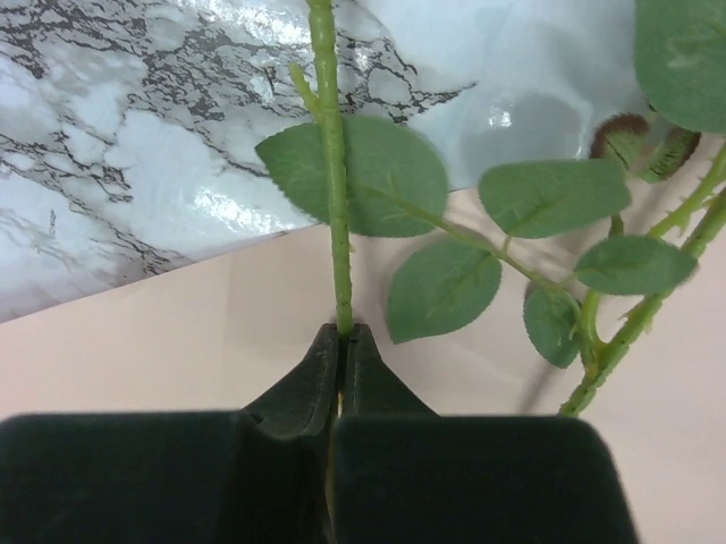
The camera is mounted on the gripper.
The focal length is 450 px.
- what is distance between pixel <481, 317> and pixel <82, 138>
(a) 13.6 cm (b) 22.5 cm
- (a) 13.6 cm
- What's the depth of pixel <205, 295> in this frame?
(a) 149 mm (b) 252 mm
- (a) 149 mm
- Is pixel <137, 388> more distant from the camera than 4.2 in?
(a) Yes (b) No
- (a) Yes
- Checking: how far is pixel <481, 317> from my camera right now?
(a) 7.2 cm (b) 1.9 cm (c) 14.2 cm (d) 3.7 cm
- (c) 14.2 cm
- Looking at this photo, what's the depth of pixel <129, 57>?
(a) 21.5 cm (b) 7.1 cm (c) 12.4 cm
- (c) 12.4 cm
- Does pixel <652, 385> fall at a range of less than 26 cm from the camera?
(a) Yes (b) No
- (a) Yes
